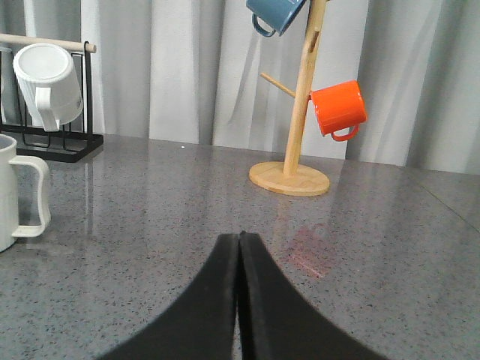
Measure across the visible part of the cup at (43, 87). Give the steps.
Real span ≈ 7.7 cm
Edge pixels: (23, 94), (76, 77)
Span in pixels = √((76 - 23)² + (94 - 77)²) = 56 px
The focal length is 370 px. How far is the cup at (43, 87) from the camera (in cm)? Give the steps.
Depth = focal length · real span / span in pixels = 370 · 7.7 / 56 = 50.9 cm
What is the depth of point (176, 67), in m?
0.735
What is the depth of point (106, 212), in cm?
43.2
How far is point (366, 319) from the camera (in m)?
0.306
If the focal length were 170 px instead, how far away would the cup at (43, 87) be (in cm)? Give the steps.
Depth = focal length · real span / span in pixels = 170 · 7.7 / 56 = 23.4 cm
